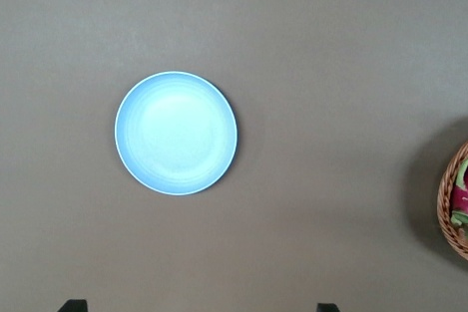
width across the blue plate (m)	0.198
